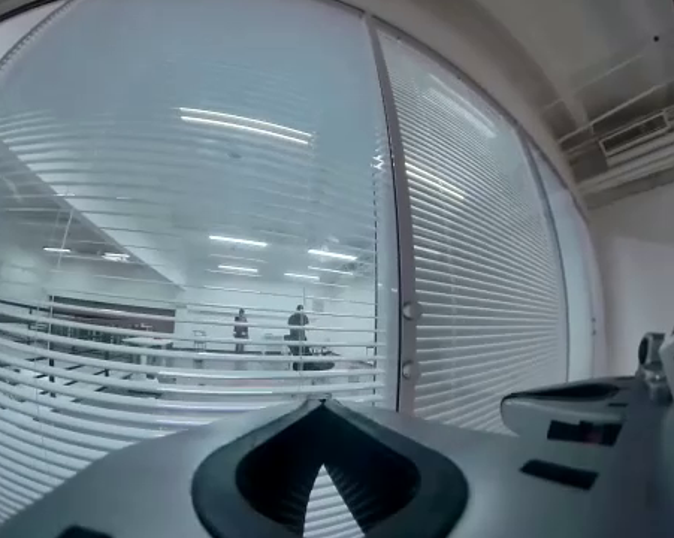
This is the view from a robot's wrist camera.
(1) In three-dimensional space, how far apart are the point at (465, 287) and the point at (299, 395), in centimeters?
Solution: approx. 39.1 centimeters
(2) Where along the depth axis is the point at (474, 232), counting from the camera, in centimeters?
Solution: approx. 50.3 centimeters
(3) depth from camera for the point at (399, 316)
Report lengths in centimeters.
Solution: approx. 35.2 centimeters
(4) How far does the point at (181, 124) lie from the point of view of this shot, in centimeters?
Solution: approx. 27.0 centimeters
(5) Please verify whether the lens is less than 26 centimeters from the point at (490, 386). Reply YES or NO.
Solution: NO
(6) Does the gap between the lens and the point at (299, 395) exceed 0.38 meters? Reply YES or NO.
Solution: NO
